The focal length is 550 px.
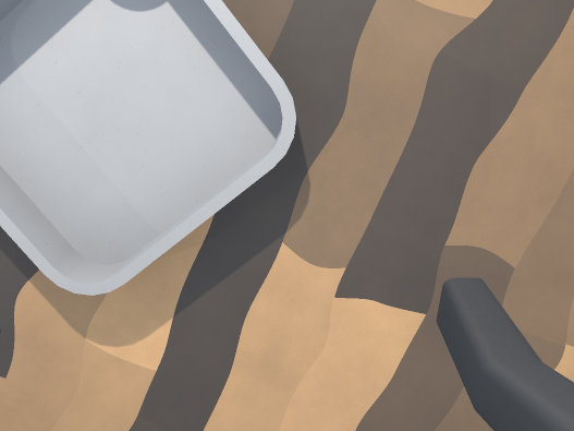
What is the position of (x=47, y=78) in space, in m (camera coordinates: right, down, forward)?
(-0.146, -0.083, 0.329)

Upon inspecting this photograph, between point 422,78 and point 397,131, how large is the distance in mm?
34

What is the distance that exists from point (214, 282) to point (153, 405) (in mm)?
102

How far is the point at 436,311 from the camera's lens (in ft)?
1.211

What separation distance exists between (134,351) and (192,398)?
0.052 m

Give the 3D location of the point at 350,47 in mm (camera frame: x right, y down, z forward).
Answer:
(37, -100, 329)

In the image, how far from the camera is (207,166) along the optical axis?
1.124ft

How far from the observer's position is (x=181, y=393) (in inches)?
15.09

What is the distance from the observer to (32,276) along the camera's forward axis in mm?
363

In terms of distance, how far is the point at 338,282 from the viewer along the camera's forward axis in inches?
14.34

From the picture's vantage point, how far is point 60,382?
38.1 centimetres

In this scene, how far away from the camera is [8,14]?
0.321 meters

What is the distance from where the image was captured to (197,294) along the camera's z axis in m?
0.366
